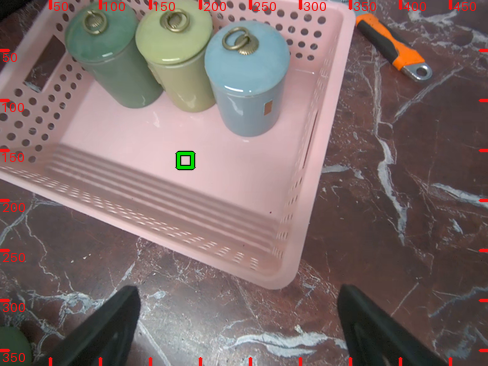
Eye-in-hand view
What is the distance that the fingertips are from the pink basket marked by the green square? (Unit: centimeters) 20 cm.
